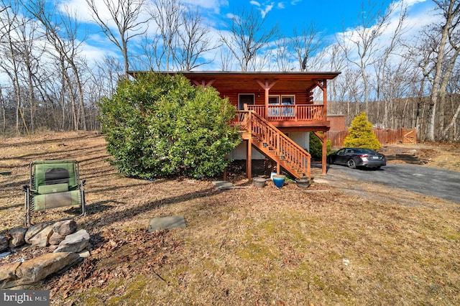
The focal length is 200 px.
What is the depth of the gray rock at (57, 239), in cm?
314.1
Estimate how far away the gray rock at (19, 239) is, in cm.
310.4
